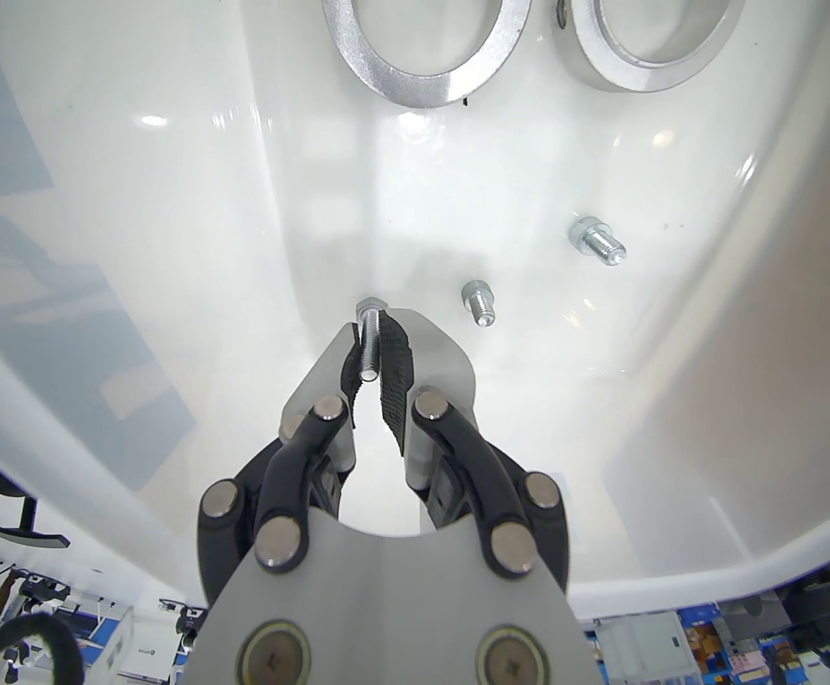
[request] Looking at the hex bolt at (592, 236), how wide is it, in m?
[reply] About 0.012 meters.
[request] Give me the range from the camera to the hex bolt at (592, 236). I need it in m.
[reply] Roughly 0.108 meters.
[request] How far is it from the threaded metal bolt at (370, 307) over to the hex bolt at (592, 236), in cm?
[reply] My estimate is 9.0 centimeters.
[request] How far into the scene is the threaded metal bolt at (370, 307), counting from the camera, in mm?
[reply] The depth is 136 millimeters.
